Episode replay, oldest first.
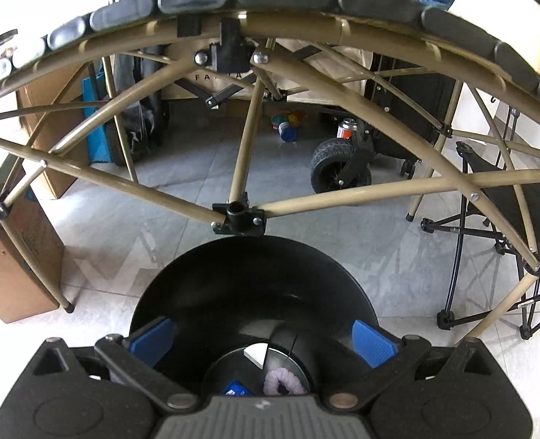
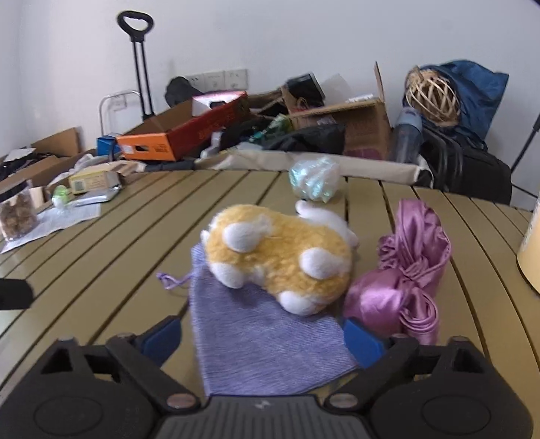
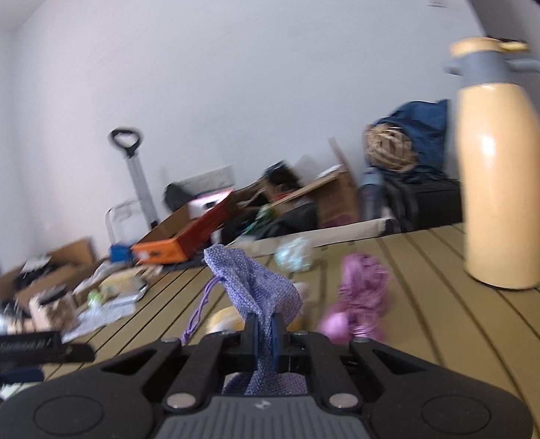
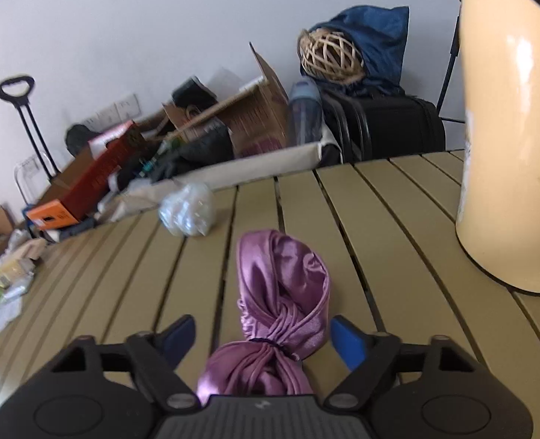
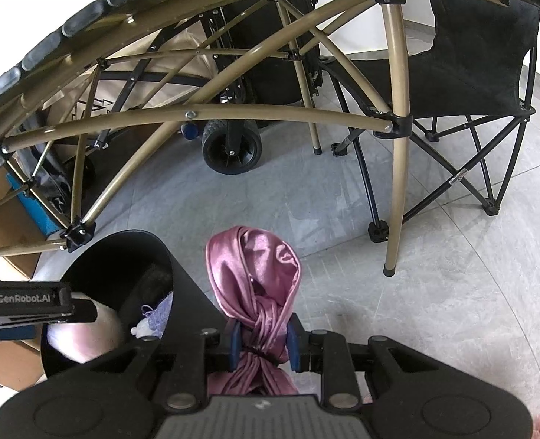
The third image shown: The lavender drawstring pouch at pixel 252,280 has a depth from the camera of 13.6 centimeters.
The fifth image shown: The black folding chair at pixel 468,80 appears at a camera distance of 38.8 centimeters.
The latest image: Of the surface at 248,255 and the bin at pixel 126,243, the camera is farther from the bin at pixel 126,243.
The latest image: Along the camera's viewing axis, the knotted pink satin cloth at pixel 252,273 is 13.4 centimeters out.
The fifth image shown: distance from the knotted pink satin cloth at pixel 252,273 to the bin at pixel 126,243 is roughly 25.1 centimeters
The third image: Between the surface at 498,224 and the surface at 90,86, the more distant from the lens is the surface at 90,86.
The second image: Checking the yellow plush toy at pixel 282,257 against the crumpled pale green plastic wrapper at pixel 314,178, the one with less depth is the yellow plush toy.
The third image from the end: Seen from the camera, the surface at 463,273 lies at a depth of 32.2 centimeters.
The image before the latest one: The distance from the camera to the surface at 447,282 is 18.1 centimeters.
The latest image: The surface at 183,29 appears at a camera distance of 52.2 centimeters.
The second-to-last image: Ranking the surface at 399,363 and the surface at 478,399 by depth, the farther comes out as the surface at 399,363.
